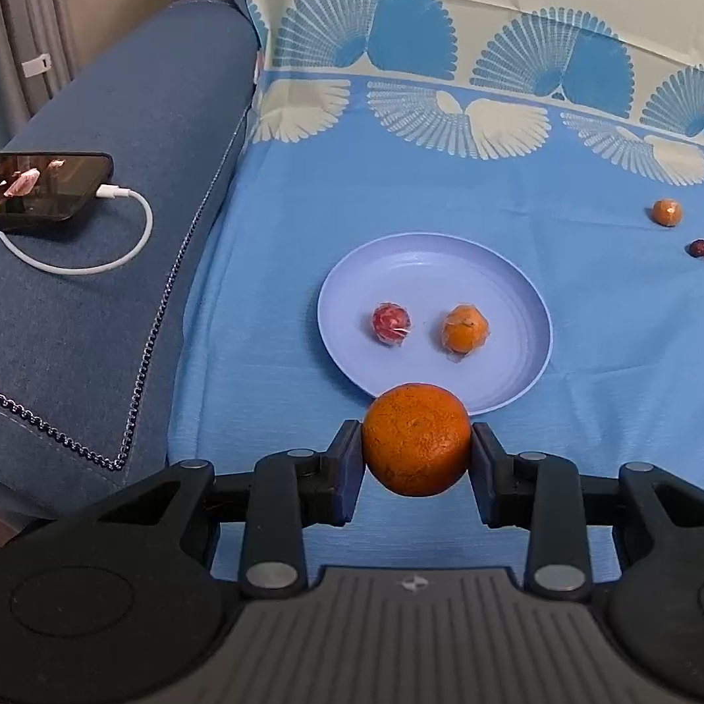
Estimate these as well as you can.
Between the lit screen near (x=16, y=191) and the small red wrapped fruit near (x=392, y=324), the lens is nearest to the lit screen.
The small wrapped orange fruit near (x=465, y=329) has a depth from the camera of 15.5 inches.
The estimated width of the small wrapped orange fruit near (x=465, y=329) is 1.6 inches.
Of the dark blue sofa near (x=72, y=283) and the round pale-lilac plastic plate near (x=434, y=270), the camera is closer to the dark blue sofa.
